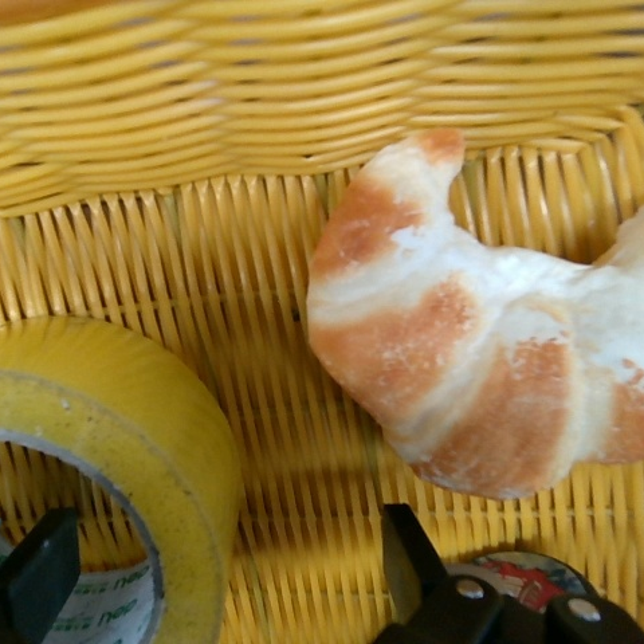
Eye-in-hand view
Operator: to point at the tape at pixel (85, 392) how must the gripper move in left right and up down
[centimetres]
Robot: That's 3.1 centimetres left and 4.9 centimetres up.
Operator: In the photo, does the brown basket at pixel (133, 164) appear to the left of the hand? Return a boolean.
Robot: True
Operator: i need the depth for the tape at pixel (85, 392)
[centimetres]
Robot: About 11.9 centimetres.
